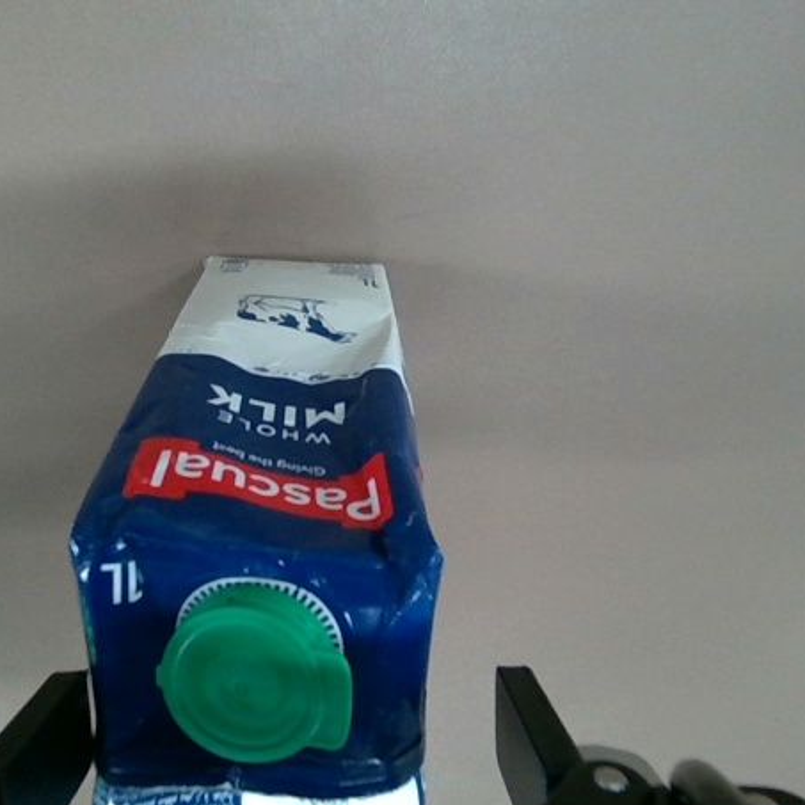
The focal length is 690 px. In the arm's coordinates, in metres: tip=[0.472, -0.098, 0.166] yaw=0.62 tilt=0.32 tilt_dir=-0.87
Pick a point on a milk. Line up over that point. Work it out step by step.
Milk: pixel (274, 478)
Spot straight below the gripper: (292, 679)
Gap right in the picture ≈ -0.002 m
Gap up in the picture ≈ 0.051 m
Picture right, in the arm's axes = (cos(yaw), sin(yaw)) = (cos(0.62), sin(0.62)) = (0.814, 0.581)
Picture up, in the arm's axes = (-sin(yaw), cos(yaw)) = (-0.581, 0.814)
Move = gap right × picture right + gap up × picture up = -0.002 × (0.814, 0.581) + 0.051 × (-0.581, 0.814) = (-0.031, 0.040) m
Goal = tip + move = (0.472, -0.098) + (-0.031, 0.040) = (0.441, -0.058) m
Distance to move = √((-0.031)² + 0.040²) = 0.051 m
Lined up before moving (within 0.02 m)? 0.051 ≥ 0.02, so no
